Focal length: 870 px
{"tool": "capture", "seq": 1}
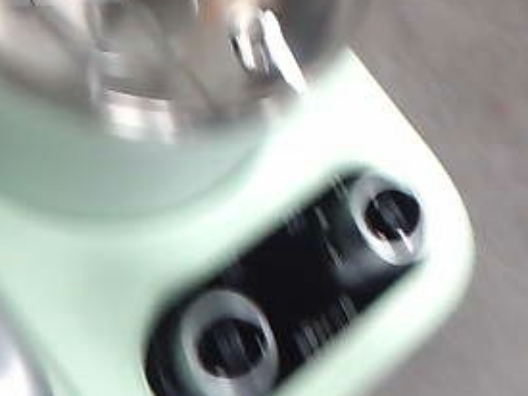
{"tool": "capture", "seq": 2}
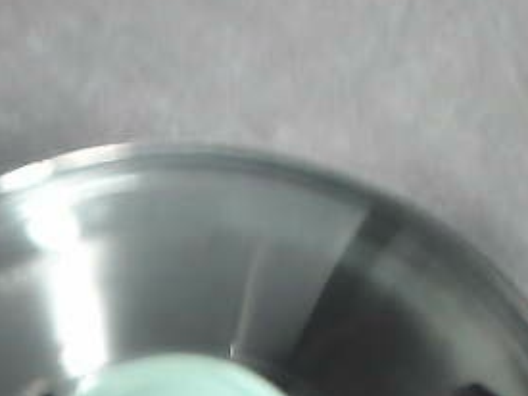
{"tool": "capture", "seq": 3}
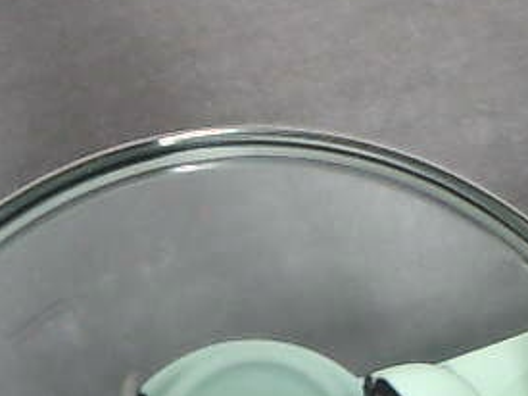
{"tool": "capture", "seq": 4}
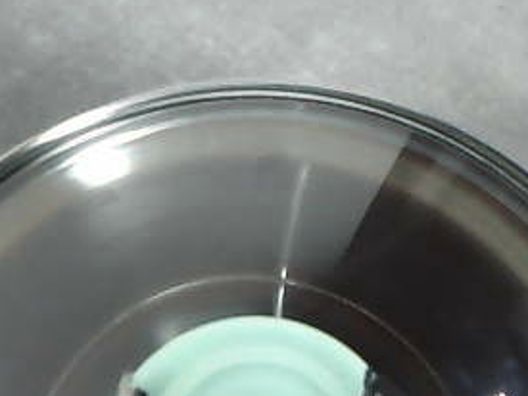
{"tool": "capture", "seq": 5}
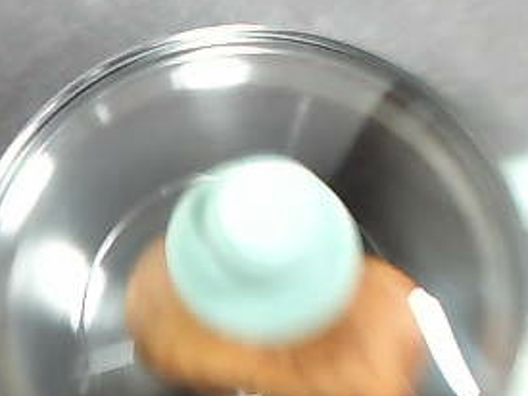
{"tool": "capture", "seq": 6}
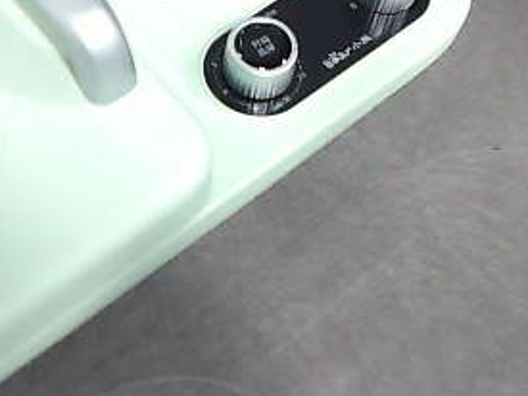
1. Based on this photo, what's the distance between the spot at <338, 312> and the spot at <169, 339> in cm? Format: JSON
{"answer_cm": 8.4}
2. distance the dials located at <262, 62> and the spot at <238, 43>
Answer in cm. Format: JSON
{"answer_cm": 1.4}
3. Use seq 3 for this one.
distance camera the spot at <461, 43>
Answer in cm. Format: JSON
{"answer_cm": 50.6}
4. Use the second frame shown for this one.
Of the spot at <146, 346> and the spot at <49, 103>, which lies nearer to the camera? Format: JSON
{"answer": "spot at <146, 346>"}
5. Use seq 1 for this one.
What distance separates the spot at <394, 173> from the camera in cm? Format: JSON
{"answer_cm": 36.3}
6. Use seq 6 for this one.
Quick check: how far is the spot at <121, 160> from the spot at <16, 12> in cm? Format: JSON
{"answer_cm": 8.2}
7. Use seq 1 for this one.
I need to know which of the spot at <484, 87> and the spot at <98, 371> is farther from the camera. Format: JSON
{"answer": "spot at <484, 87>"}
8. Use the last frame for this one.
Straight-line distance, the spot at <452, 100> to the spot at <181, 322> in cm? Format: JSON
{"answer_cm": 19.9}
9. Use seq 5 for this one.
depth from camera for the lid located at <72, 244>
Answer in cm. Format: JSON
{"answer_cm": 25.9}
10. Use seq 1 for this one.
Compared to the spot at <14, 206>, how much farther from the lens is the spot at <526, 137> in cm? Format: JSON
{"answer_cm": 16.8}
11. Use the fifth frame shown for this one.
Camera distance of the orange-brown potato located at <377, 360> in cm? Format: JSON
{"answer_cm": 23.9}
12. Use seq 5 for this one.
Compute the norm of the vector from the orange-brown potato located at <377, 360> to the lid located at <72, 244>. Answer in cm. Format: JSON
{"answer_cm": 9.6}
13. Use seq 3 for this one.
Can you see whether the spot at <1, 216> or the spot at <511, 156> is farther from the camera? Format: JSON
{"answer": "spot at <511, 156>"}
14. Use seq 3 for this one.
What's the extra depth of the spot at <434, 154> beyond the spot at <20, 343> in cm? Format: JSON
{"answer_cm": 29.0}
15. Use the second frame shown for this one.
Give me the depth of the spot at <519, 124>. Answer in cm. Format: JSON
{"answer_cm": 37.7}
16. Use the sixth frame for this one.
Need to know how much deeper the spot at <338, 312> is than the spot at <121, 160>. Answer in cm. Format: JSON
{"answer_cm": 8.1}
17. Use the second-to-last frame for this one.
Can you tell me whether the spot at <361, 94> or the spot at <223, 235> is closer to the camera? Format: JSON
{"answer": "spot at <223, 235>"}
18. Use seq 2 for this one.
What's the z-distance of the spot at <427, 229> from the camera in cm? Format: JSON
{"answer_cm": 18.1}
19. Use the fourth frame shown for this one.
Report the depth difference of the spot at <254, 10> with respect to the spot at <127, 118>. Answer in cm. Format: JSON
{"answer_cm": 18.9}
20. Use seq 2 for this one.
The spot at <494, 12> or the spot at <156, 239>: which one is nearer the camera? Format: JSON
{"answer": "spot at <156, 239>"}
